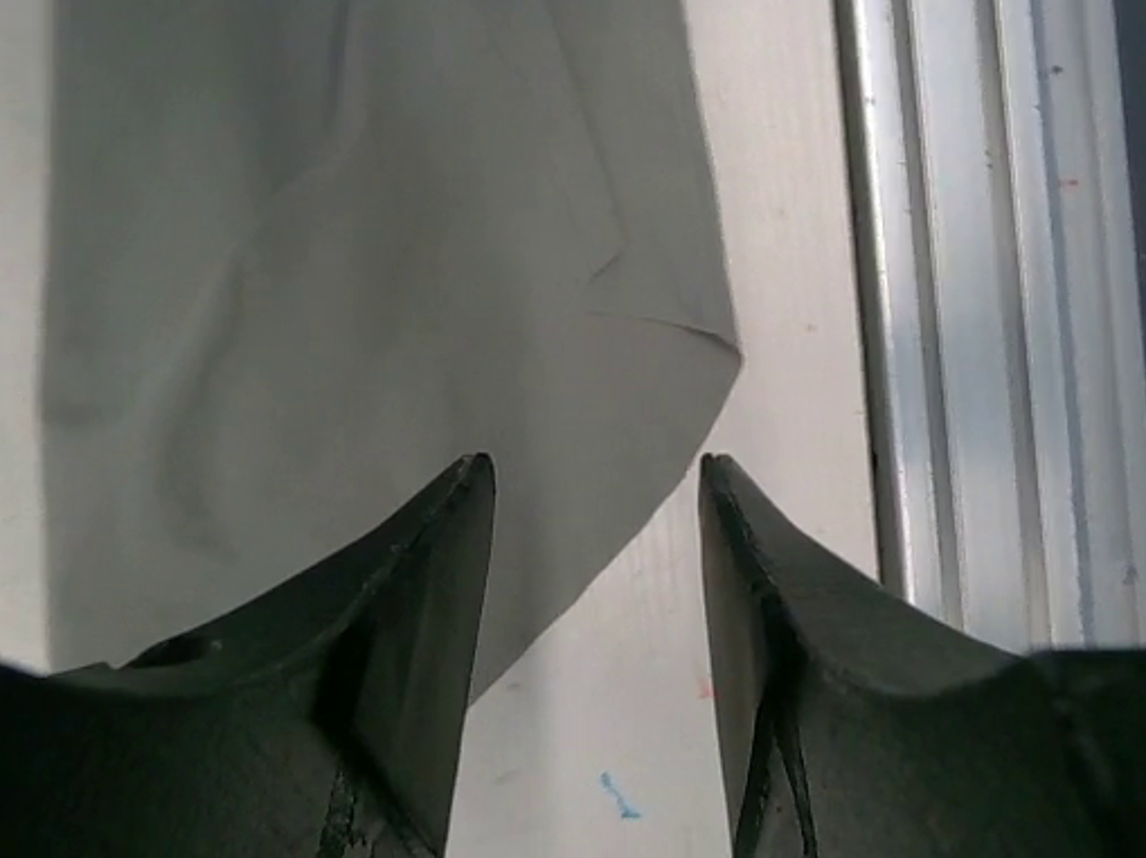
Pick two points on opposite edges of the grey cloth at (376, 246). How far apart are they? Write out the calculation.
True span ≈ 16.5 cm
Endpoints: (51, 238), (722, 255)
Apparent span = √((722 − 51)² + (255 − 238)²) = 671 px
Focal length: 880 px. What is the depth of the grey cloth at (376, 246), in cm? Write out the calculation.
Distance from the camera = focal length × true span / apparent span = 880 × 16.5 / 671 = 21.6 cm
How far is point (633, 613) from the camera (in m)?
0.24
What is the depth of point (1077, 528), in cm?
26.7
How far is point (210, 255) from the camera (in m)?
0.21
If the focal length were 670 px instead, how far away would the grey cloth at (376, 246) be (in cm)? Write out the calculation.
Distance from the camera = focal length × true span / apparent span = 670 × 16.5 / 671 = 16.5 cm
